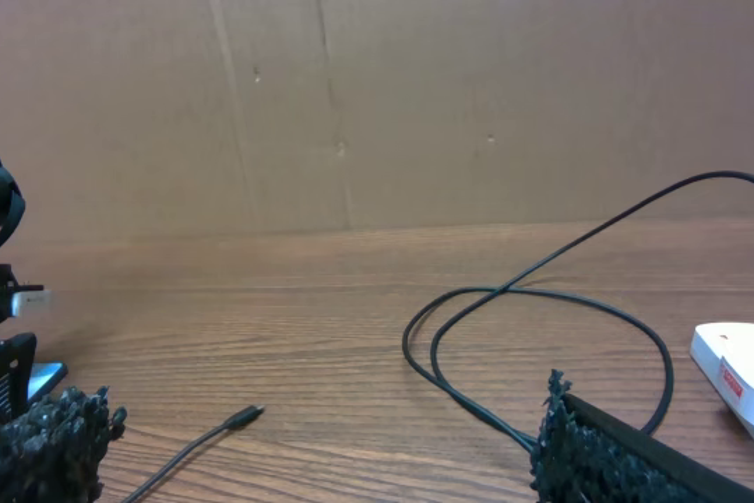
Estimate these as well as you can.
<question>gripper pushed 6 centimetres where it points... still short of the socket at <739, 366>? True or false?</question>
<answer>True.</answer>
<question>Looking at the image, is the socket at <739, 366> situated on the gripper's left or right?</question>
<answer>Right.</answer>
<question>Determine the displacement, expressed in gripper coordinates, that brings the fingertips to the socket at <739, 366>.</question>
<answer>24.1 centimetres to the right / 10.0 centimetres down / 14.1 centimetres forward.</answer>
